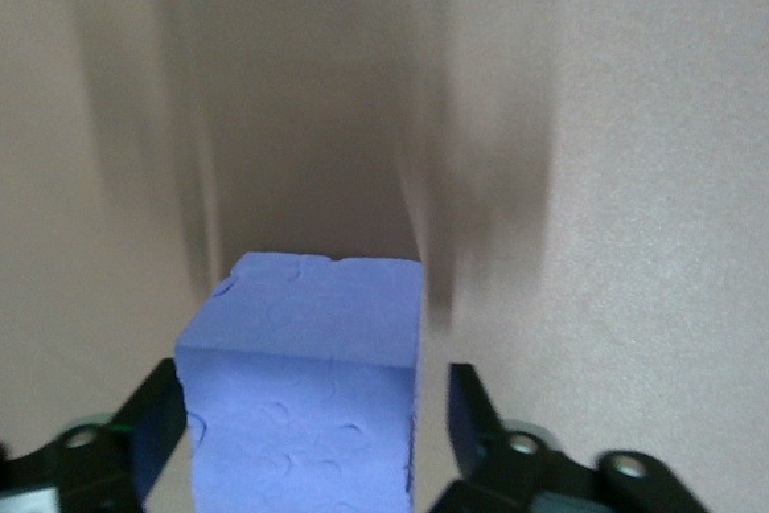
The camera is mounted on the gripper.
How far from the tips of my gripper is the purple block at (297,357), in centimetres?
5.6
